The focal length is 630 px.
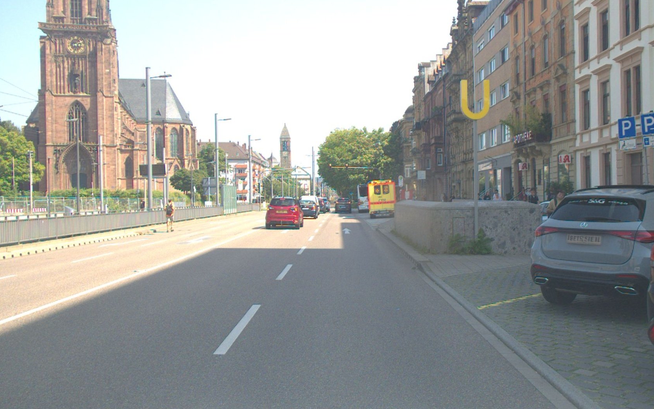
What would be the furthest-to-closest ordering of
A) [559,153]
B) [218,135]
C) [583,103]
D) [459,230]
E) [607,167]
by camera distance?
[218,135]
[559,153]
[583,103]
[607,167]
[459,230]

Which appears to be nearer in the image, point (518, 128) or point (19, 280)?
point (19, 280)

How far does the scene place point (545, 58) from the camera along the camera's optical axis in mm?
41246

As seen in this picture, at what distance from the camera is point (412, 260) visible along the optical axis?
52.5ft

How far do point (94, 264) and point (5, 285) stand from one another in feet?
12.7

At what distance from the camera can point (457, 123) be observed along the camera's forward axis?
6716cm

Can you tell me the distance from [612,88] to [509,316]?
2645 cm

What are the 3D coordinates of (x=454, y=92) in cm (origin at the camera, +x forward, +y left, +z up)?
(6973, -1421, 1192)

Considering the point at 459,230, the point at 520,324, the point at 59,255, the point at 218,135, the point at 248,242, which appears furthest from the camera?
the point at 218,135

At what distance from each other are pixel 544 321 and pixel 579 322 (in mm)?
413

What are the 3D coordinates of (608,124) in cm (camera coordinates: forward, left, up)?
(3118, -1415, 383)

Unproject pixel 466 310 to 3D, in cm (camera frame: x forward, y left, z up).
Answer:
(866, -193, -139)

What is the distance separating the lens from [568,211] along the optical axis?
8.35 meters

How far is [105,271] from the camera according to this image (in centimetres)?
1395

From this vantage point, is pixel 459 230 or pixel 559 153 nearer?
pixel 459 230

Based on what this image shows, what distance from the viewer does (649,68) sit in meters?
26.8

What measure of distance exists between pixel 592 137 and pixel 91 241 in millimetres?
25716

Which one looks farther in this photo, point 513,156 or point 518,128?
point 513,156

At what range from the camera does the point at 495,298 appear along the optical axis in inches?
380

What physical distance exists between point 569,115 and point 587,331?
32144 mm

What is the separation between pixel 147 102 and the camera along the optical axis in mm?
36754

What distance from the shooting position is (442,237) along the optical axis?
16867 mm

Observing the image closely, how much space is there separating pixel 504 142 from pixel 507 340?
47842 mm
